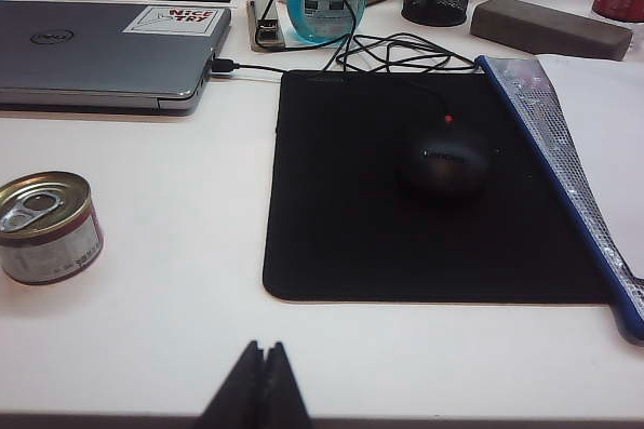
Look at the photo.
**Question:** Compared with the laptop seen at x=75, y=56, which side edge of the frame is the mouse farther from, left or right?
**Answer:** left

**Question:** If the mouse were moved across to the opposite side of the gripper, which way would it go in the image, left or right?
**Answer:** left

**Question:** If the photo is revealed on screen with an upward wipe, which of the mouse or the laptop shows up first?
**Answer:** the mouse

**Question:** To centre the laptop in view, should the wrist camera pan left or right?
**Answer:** left

